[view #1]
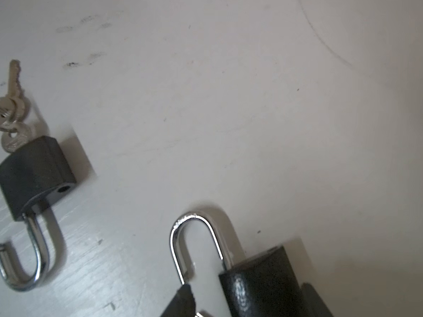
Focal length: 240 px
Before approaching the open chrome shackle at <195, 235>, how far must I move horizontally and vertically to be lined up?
Pointing the fingers straight at the open chrome shackle at <195, 235> calls for a shift of 2.4 cm to the left and 0.1 cm up.

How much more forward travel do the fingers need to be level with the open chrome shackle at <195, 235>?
The along-axis distance from the fingertips to the open chrome shackle at <195, 235> works out to 3.1 cm.

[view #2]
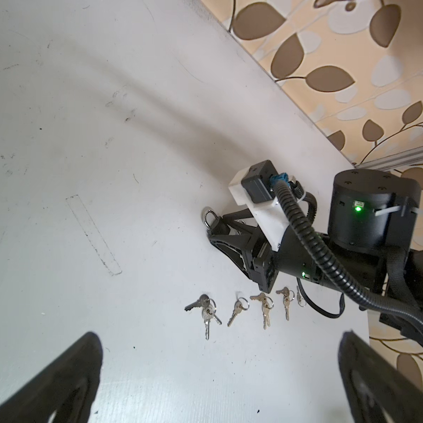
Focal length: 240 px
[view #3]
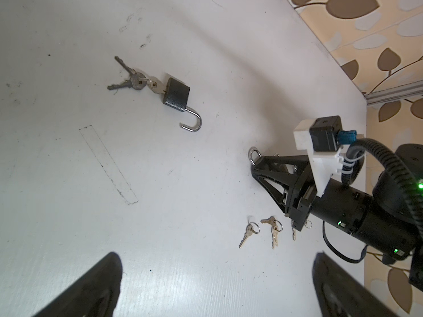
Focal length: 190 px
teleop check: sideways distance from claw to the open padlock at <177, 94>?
The horizontal offset in the image from the tool tip to the open padlock at <177, 94> is 4.9 cm to the left.

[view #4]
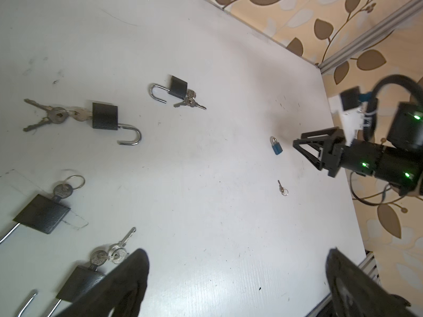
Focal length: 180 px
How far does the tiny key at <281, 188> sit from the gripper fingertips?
Distance from the fingertips to the tiny key at <281, 188>: 35.8 cm.

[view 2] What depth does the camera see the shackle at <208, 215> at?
The distance from the camera to the shackle at <208, 215> is 35.8 cm.

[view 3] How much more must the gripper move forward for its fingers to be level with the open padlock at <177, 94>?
Along the gripper's pointing direction, the open padlock at <177, 94> lies ahead of the fingertips by 18.7 cm.

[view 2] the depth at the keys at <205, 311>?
The image puts the keys at <205, 311> at a depth of 32.6 cm.

